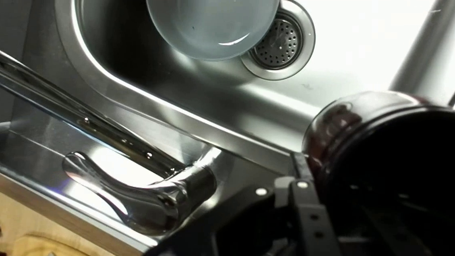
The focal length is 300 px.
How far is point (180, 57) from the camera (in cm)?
45.8
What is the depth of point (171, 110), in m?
0.333
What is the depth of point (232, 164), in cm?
33.5
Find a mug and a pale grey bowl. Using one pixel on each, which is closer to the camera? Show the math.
Mug: at (366, 109), depth: about 14.7 cm
Pale grey bowl: at (213, 30), depth: about 44.8 cm
Compare the depths: 14.7 < 44.8
Closer to the camera: mug
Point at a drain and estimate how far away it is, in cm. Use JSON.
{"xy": [279, 43], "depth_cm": 43.9}
